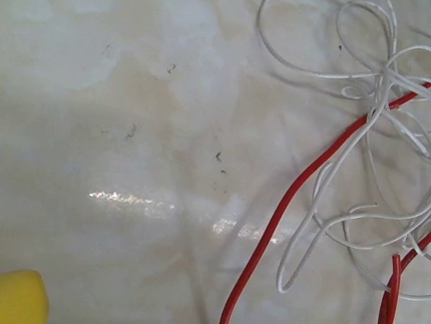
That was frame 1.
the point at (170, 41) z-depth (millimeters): 145
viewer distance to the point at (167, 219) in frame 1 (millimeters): 142
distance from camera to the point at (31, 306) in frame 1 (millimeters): 93
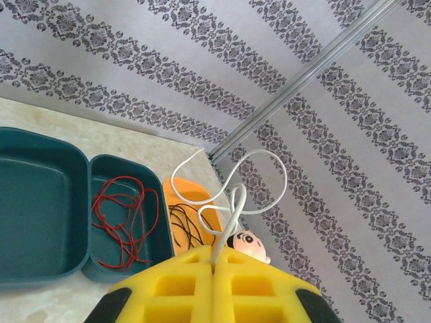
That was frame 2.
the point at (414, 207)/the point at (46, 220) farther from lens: point at (414, 207)
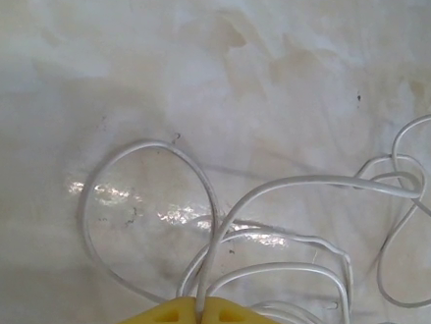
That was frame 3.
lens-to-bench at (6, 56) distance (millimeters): 100
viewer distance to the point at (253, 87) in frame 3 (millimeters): 136
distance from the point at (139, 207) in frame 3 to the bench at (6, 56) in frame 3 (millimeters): 55
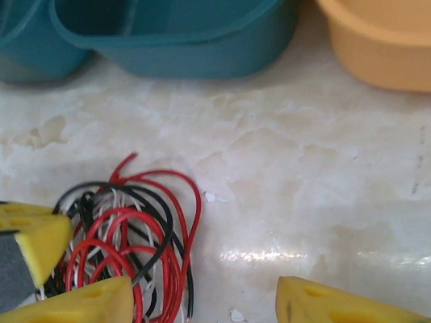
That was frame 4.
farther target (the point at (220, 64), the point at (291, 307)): point at (220, 64)
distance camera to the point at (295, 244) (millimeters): 182
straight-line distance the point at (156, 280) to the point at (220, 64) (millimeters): 139
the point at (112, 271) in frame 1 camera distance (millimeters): 134
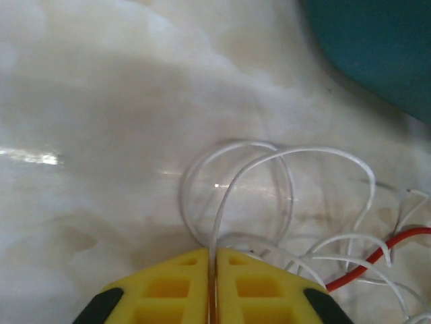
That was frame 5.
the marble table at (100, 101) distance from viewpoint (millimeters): 82
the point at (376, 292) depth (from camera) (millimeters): 125
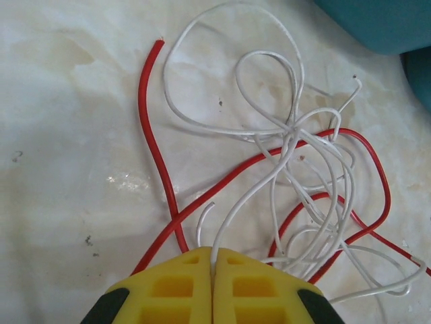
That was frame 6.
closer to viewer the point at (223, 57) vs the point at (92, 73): point at (92, 73)
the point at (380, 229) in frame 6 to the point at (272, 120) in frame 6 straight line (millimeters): 128
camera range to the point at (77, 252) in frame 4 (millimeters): 181
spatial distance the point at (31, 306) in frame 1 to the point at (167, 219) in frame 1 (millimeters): 57
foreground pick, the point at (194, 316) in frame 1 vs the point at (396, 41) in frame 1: point at (194, 316) in frame 1
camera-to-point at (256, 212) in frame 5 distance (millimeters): 102
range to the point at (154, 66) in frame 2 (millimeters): 612
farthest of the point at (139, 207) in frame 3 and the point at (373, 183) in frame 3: point at (373, 183) in frame 3
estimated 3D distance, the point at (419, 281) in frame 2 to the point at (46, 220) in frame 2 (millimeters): 804
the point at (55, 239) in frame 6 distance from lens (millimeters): 90
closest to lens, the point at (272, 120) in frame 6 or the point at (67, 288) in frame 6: point at (67, 288) in frame 6
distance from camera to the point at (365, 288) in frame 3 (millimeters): 161
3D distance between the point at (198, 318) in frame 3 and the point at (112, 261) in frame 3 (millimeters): 43
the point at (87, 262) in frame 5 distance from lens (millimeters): 82
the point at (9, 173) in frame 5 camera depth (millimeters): 75
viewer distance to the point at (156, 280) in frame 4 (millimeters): 194
